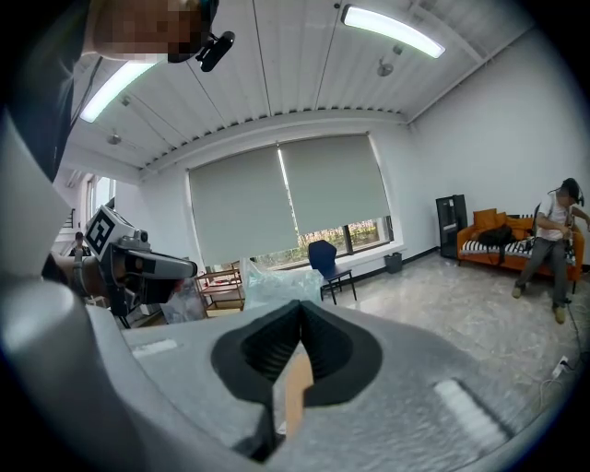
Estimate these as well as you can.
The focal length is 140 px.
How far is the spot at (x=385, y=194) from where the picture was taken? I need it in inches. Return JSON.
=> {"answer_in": 94.7}
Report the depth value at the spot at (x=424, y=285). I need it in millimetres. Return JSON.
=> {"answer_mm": 1442}
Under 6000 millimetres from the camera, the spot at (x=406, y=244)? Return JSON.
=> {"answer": true}
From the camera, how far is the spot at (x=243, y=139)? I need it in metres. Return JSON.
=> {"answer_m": 2.060}
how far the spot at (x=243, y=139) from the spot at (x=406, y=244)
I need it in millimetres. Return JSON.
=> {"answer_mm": 3503}
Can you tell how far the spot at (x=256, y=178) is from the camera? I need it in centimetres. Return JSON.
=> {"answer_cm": 226.2}
